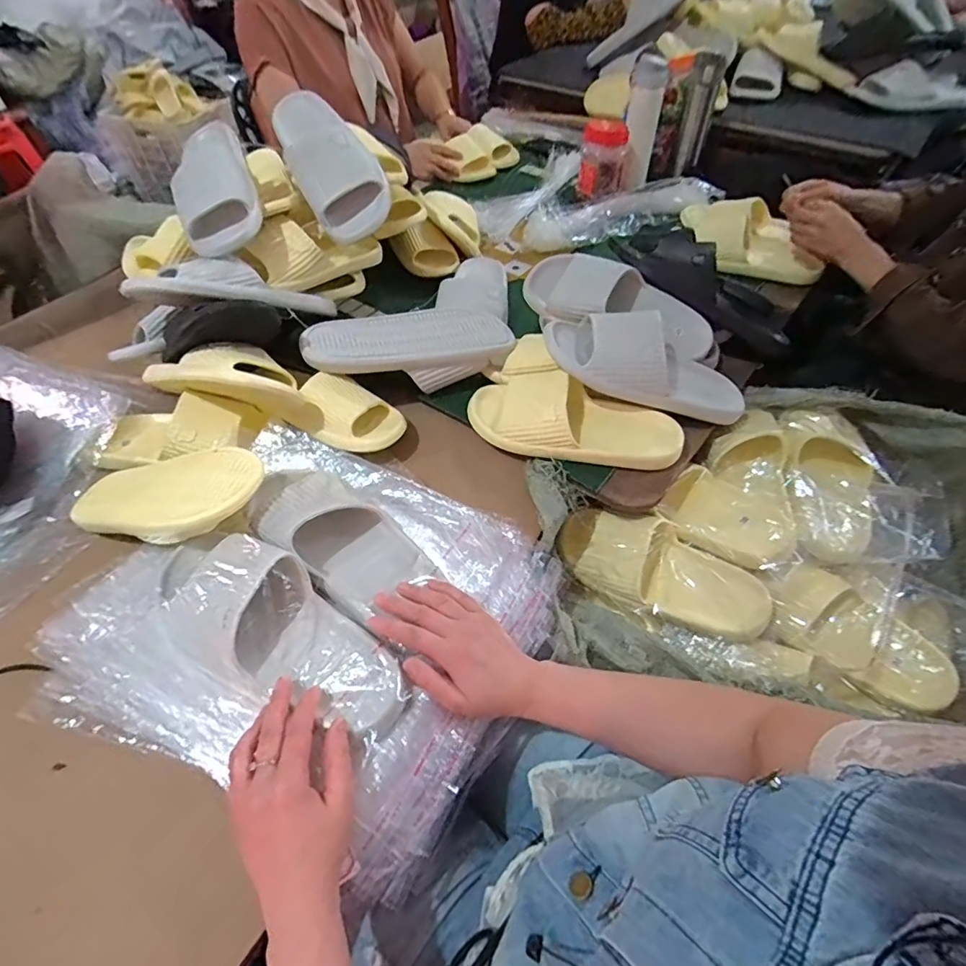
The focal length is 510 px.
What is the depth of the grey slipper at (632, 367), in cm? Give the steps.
Opposite edges: (544, 339), (740, 391)
True size across the line of sight ~ 25.5 cm
Size in the image = sqrt((740 - 544)**2 + (391 - 339)**2) = 203 px
Depth = focal length * true size / size in the image = 510 * 25.5 / 203 = 64.1 cm
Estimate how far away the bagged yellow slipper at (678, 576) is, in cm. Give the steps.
Opposite edges: (558, 533), (773, 607)
True size across the line of sight ~ 27.2 cm
Size in the image = sqrt((773 - 558)**2 + (607 - 533)**2) = 227 px
Depth = focal length * true size / size in the image = 510 * 27.2 / 227 = 61.1 cm
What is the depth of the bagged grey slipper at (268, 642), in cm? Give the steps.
Opposite edges: (191, 575), (400, 716)
True size across the line of sight ~ 23.5 cm
Size in the image = sqrt((400 - 191)**2 + (716 - 575)**2) = 252 px
Depth = focal length * true size / size in the image = 510 * 23.5 / 252 = 47.6 cm
